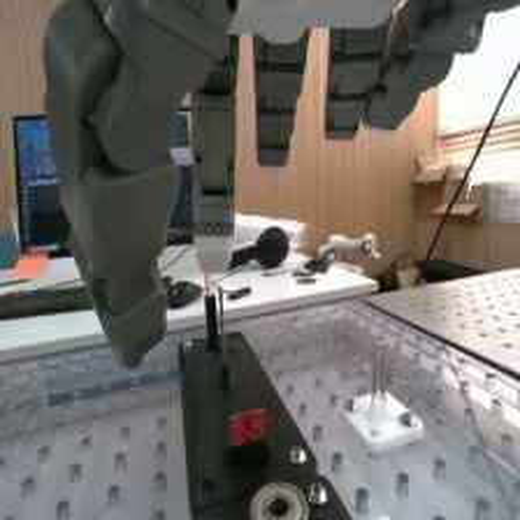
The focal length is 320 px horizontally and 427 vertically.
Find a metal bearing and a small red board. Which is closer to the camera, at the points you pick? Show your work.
Metal bearing: at (275, 500), depth ≈ 13.0 cm
Small red board: at (244, 428), depth ≈ 17.4 cm
Comparison: 13.0 < 17.4
Closer: metal bearing
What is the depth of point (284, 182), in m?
2.618
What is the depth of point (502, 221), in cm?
237.1
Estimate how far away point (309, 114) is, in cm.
266.3
